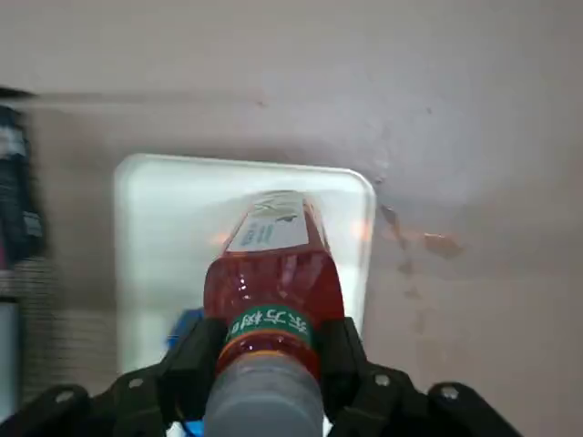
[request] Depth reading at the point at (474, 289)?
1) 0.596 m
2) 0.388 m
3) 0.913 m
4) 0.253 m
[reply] 2
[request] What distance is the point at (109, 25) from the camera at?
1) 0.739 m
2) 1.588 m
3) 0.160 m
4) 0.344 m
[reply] 4
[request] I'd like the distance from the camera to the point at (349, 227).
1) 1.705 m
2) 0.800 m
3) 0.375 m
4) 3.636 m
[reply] 3
